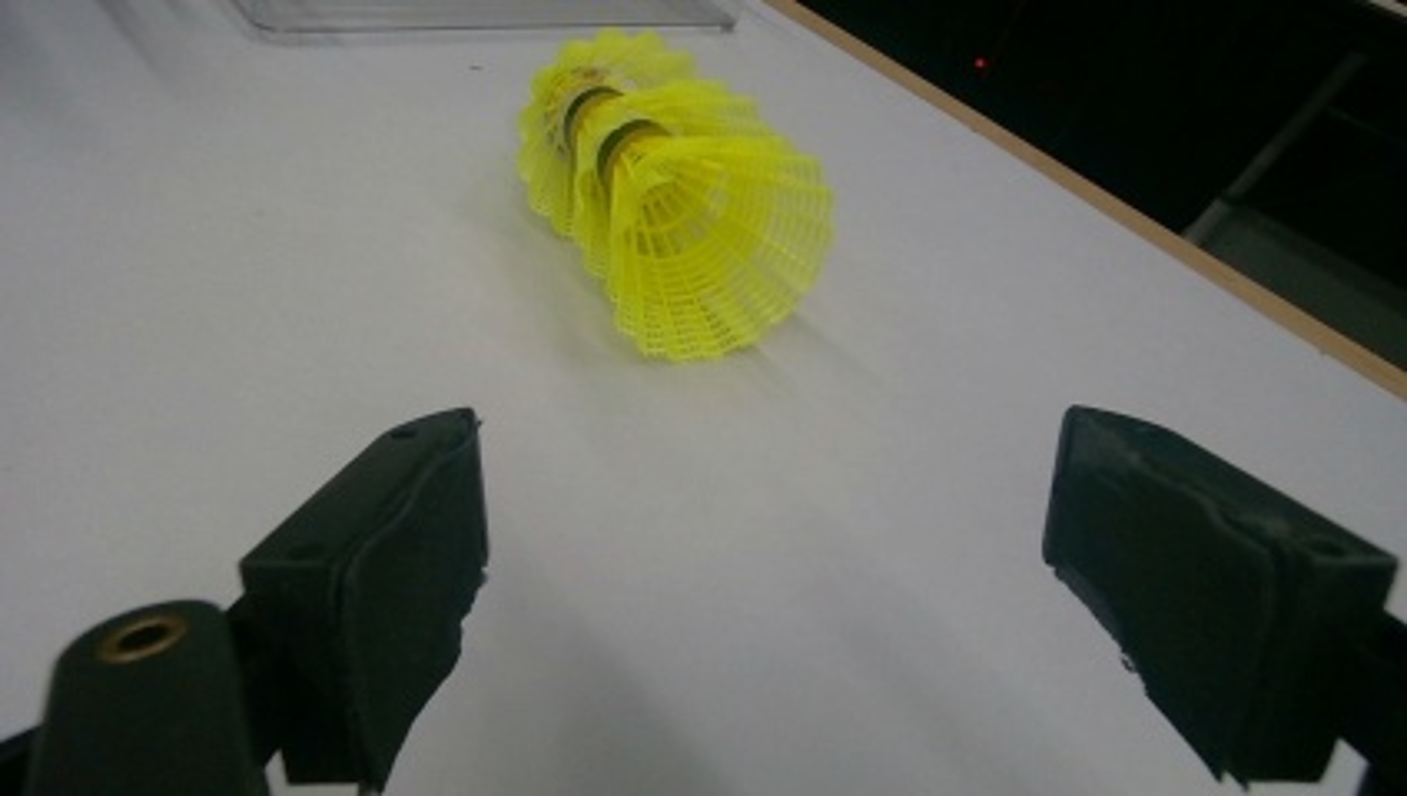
width of the yellow plastic shuttlecock at (691, 197) in scene (mm) = 65
the yellow plastic shuttlecock at (691, 197) max extent (mm) = 108
camera depth of the yellow plastic shuttlecock at (691, 197) (mm) = 222
